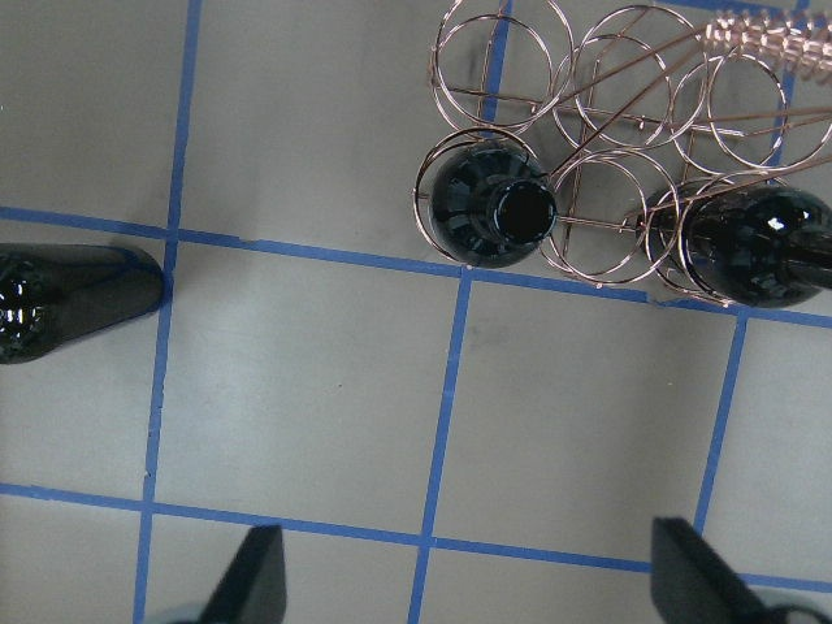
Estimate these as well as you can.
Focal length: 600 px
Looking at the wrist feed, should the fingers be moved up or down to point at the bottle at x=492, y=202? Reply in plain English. For pointing at the bottle at x=492, y=202, the required shift in the wrist image is up.
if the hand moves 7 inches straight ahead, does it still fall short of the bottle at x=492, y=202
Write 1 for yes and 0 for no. 0
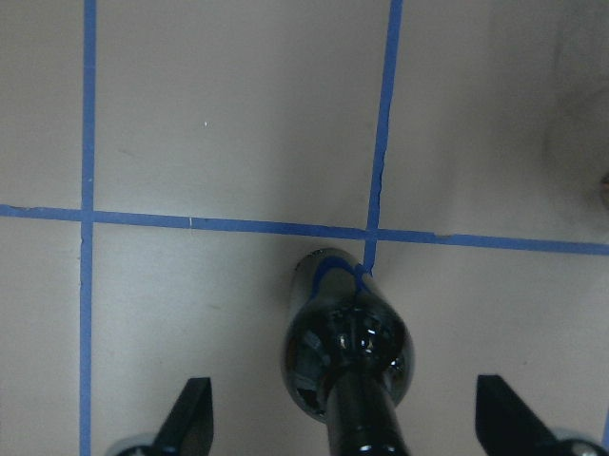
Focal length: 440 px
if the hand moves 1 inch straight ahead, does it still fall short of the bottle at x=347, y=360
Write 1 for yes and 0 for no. 1
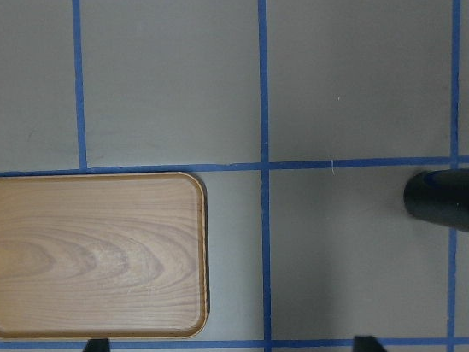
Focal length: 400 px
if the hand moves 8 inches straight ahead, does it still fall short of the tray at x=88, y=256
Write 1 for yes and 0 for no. 1
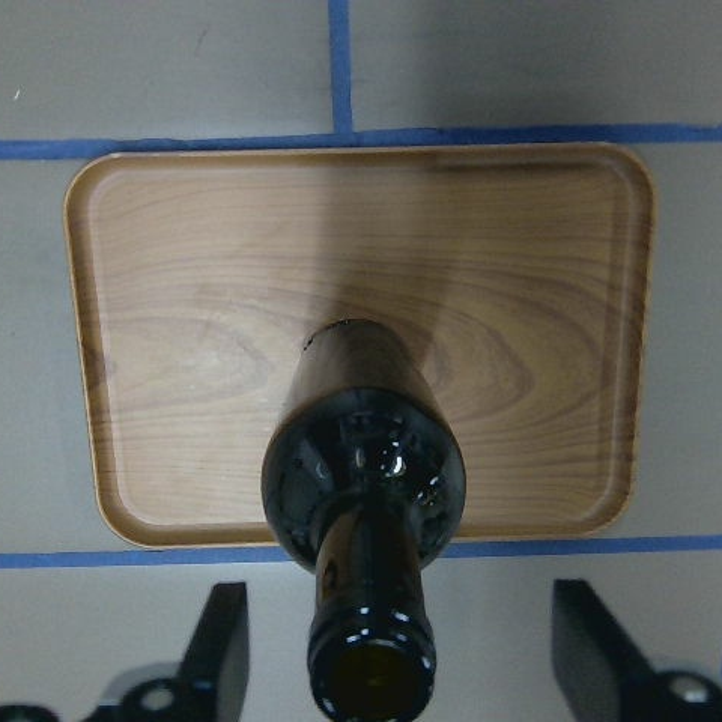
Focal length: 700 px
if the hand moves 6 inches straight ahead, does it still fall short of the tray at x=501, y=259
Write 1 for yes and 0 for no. 1
